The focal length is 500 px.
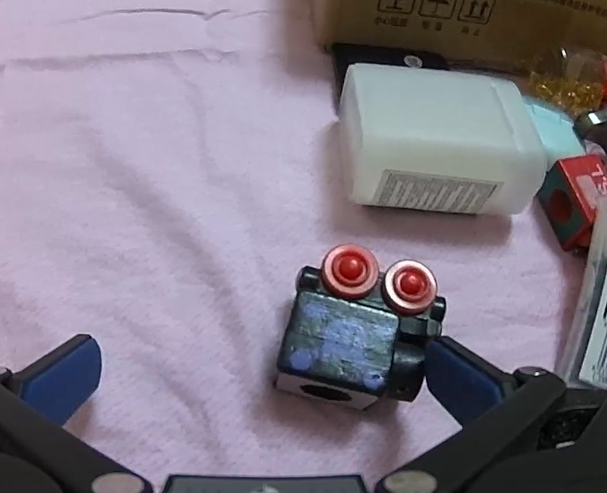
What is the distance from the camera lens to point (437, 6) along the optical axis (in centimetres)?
24.7

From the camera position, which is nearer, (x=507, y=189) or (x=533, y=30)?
(x=507, y=189)

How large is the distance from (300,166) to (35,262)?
12.4 centimetres

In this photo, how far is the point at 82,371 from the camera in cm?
12.3

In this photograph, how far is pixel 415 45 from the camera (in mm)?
270

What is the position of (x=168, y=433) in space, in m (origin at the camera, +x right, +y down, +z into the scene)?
(-0.045, 0.064, 0.157)

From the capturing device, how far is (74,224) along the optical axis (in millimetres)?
194

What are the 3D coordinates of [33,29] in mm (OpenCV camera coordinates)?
(-171, -138, 262)

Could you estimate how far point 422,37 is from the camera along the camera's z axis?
26.5 cm

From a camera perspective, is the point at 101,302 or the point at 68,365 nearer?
the point at 68,365

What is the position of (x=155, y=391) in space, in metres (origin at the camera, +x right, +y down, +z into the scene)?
(-0.051, 0.051, 0.164)

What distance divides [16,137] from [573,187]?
27.1 centimetres

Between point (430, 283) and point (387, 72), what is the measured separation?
0.099 metres

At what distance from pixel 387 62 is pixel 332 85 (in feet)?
0.118

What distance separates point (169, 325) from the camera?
17.8 centimetres

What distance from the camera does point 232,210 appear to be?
208 millimetres

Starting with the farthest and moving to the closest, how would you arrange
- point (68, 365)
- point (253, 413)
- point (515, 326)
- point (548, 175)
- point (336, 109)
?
point (336, 109)
point (548, 175)
point (515, 326)
point (253, 413)
point (68, 365)

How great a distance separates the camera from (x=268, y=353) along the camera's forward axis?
6.97 inches

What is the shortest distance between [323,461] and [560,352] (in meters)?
0.112

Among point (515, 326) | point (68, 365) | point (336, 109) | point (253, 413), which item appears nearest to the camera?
point (68, 365)

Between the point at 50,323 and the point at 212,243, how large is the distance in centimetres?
7.2

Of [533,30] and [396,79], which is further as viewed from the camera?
[533,30]

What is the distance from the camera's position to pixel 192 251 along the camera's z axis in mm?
195
